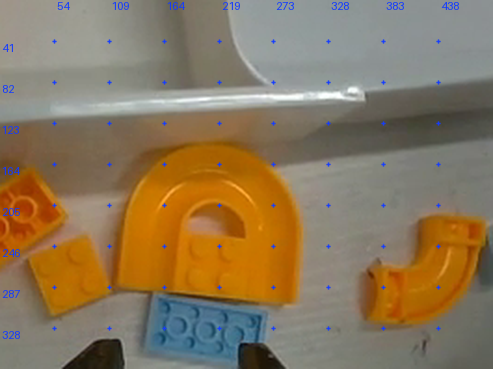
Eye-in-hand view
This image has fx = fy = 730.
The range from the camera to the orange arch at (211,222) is eight inches.
